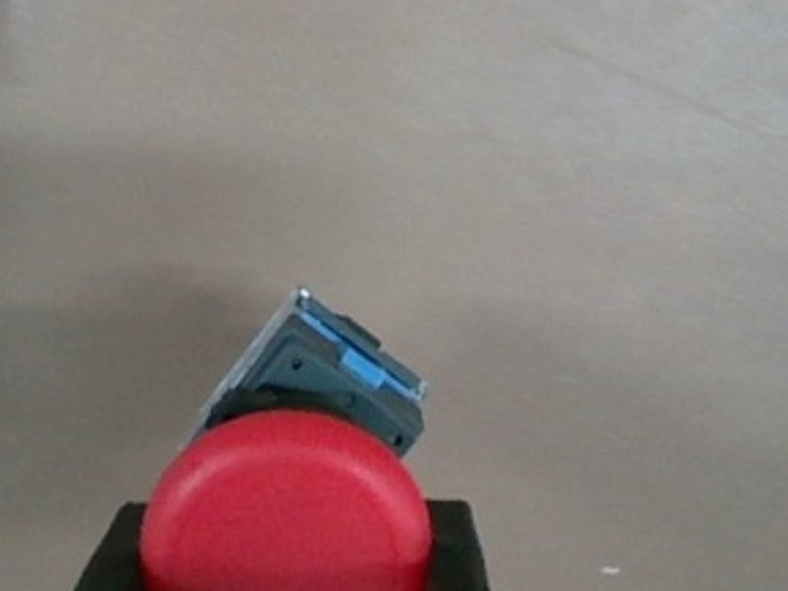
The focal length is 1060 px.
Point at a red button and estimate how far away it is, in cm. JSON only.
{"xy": [288, 526], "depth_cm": 13.4}
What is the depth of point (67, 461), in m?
0.264
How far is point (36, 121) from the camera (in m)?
0.260
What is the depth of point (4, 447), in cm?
26.3
